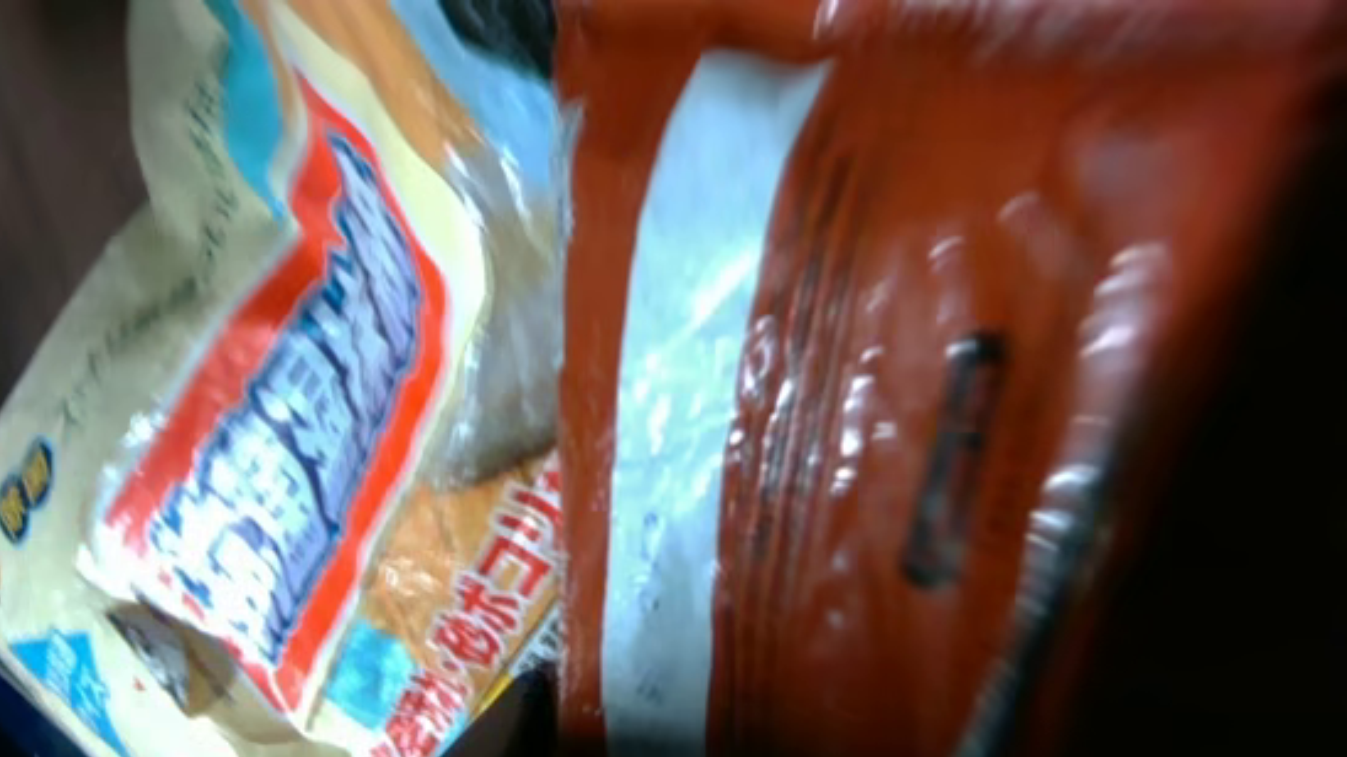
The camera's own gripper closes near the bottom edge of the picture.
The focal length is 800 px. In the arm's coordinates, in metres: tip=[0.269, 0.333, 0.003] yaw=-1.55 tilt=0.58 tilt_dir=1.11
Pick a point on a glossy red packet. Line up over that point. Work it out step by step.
Glossy red packet: at (900, 443)
Spot straight below the gripper: (691, 731)
Offset right in the picture: about 0.025 m
Offset up in the picture: about 0.038 m
Picture right, in the arm's axes = (cos(yaw), sin(yaw)) = (cos(-1.55), sin(-1.55)) = (0.021, -1.000)
Picture up, in the arm's axes = (-sin(yaw), cos(yaw)) = (1.000, 0.021)
Move = offset right * picture right + offset up * picture up = 0.025 * (0.021, -1.000) + 0.038 * (1.000, 0.021) = (0.039, -0.024) m
New position = tip + move = (0.269, 0.333) + (0.039, -0.024) = (0.308, 0.309) m
Distance to move = sqrt(0.039^2 + (-0.024)^2) = 0.046 m
Lined up already (within 0.02 m)? 0.046 >= 0.02, so no
